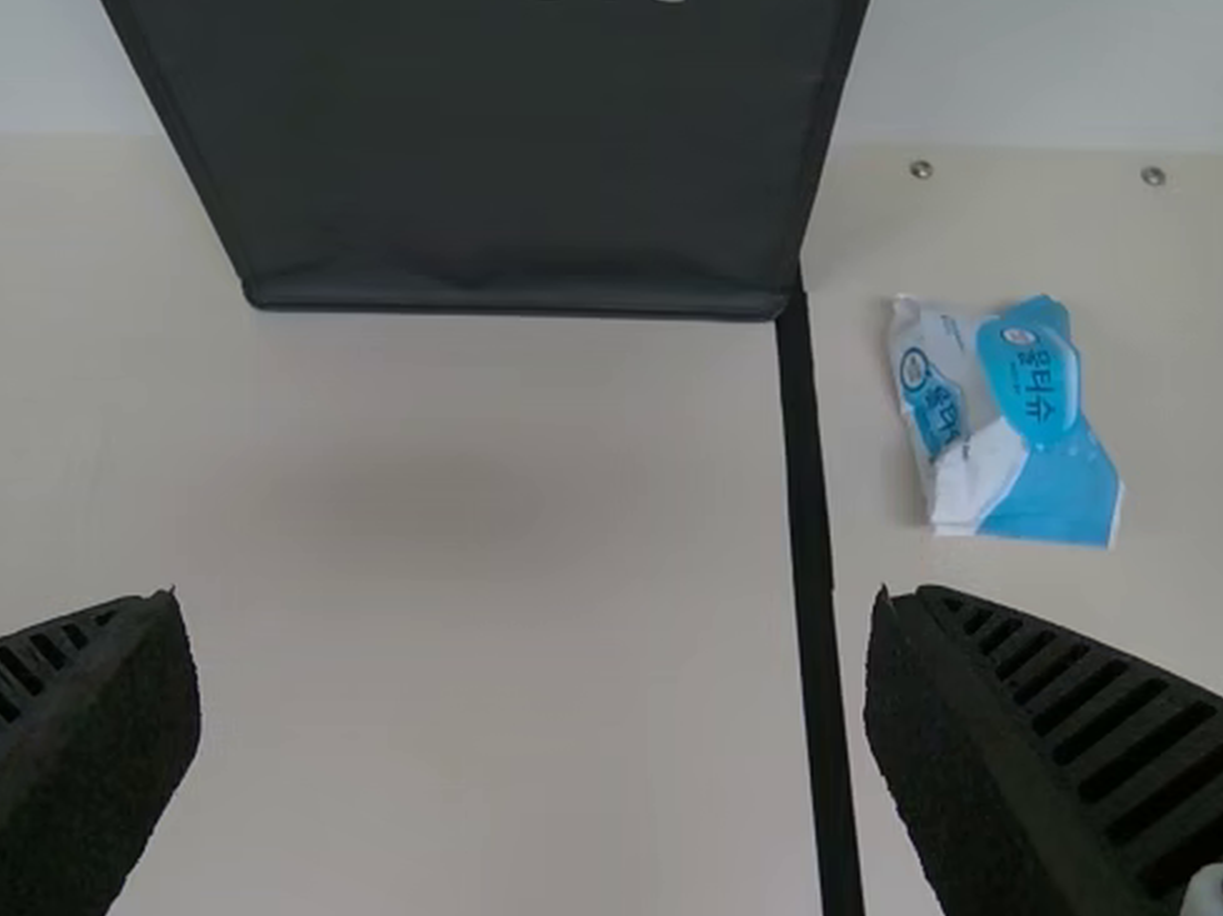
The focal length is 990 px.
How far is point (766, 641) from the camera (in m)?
0.460
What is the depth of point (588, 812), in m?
0.427
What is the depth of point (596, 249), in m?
0.501
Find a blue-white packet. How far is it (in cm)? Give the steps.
Position in the image: (1014, 466)
Edges: (913, 445), (1078, 402)
Apparent size = √((1078 − 913)² + (445 − 402)²) = 171 px
Real size ≈ 7.7 cm
Depth = focal length × real size ÷ apparent size = 990 × 7.7 ÷ 171 = 44.6 cm
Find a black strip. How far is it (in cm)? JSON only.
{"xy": [796, 386], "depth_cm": 52.2}
